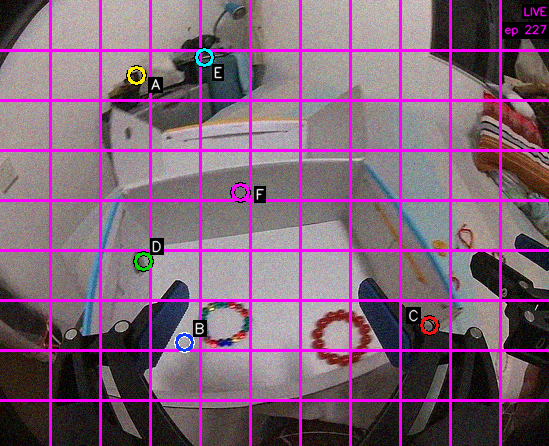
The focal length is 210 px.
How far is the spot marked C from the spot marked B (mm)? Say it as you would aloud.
two hundred forty-nine millimetres

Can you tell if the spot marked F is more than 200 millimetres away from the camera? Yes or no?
yes

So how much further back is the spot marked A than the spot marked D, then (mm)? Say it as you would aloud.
two hundred sixty millimetres

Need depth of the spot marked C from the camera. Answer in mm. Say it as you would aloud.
sixty millimetres

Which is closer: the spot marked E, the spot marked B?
the spot marked B

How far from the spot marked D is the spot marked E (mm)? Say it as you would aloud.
nine hundred forty-seven millimetres

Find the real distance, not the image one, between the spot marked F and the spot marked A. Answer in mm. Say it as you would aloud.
seven hundred forty-nine millimetres

